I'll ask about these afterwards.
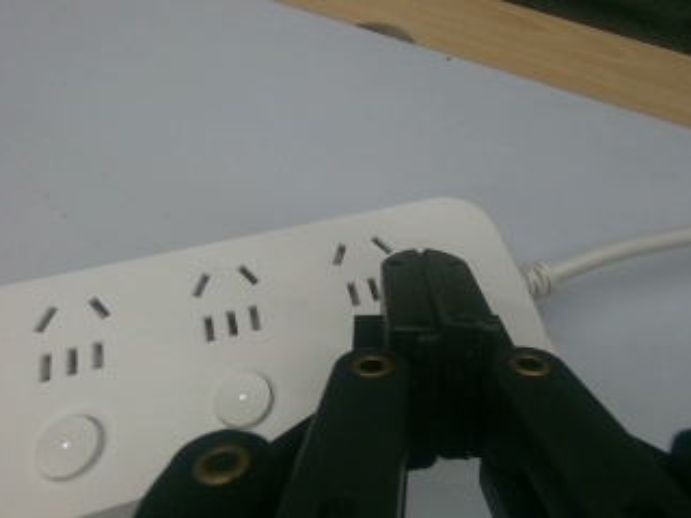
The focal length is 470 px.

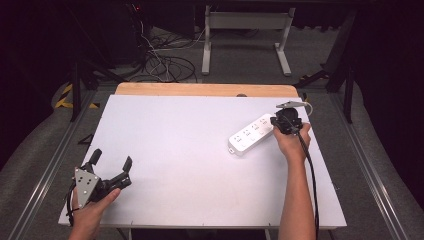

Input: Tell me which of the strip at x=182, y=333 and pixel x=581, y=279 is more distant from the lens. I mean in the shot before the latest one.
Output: pixel x=581, y=279
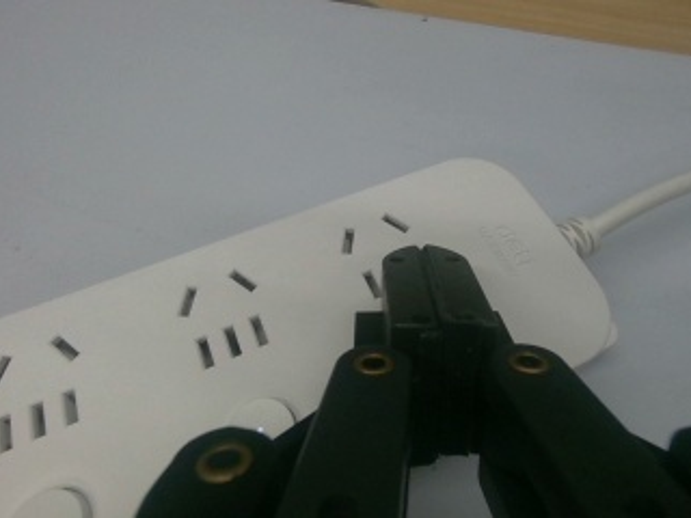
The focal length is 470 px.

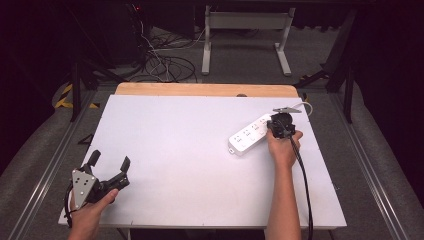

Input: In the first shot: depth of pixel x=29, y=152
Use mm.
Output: around 208 millimetres
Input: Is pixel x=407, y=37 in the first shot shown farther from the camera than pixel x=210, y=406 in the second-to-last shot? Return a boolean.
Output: true
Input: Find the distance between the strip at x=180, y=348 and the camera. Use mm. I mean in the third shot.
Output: around 111 millimetres
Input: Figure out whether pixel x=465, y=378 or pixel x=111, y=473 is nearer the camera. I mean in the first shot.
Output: pixel x=465, y=378
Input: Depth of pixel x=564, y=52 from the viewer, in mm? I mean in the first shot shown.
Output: around 292 millimetres
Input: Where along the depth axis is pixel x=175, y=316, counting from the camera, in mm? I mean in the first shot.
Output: around 137 millimetres
